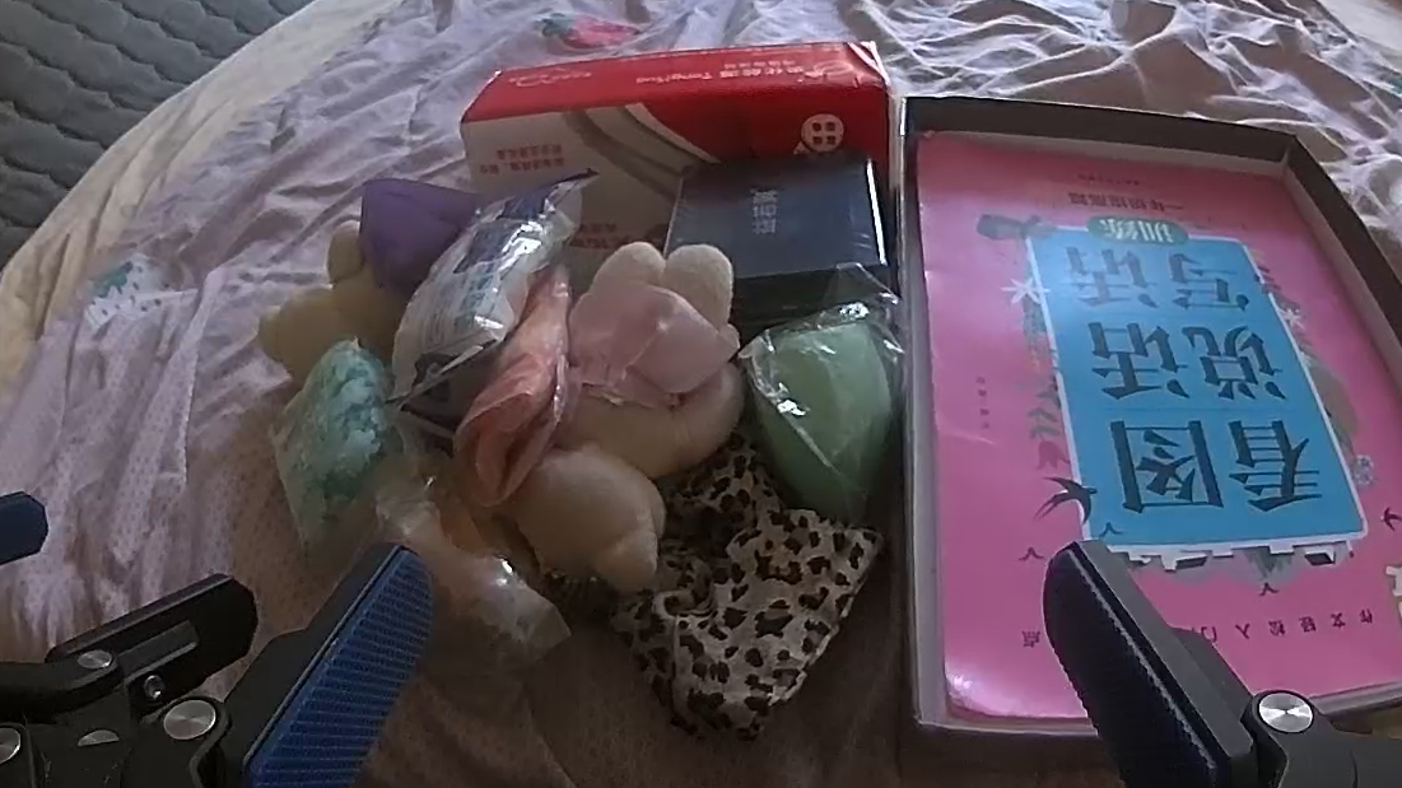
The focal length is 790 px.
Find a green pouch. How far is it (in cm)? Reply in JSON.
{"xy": [837, 425], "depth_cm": 21.4}
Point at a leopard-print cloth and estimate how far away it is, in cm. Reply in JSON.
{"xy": [748, 604], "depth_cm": 19.6}
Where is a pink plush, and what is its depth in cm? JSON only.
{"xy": [652, 330], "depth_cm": 22.2}
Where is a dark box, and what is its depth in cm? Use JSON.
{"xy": [773, 222], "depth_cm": 26.6}
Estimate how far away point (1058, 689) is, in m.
0.19
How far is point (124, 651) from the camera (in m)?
0.10
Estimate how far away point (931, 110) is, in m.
0.37
